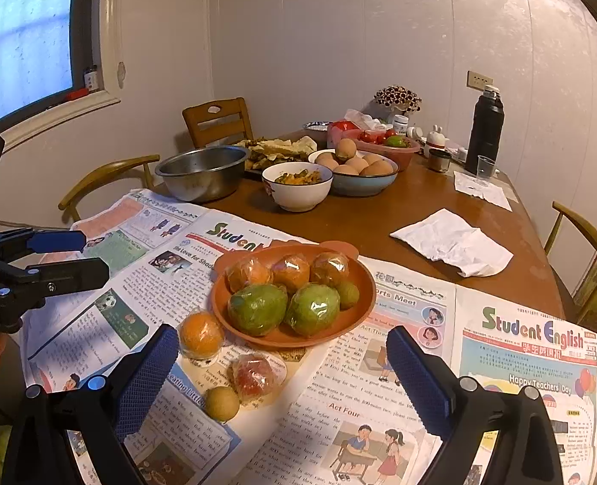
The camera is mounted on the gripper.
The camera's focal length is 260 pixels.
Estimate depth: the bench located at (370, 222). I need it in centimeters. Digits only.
40

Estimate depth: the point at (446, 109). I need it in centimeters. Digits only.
90

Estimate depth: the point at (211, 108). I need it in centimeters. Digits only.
117

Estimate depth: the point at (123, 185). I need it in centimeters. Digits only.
98

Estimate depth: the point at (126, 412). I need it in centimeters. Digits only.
5

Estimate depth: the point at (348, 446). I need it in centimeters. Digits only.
14

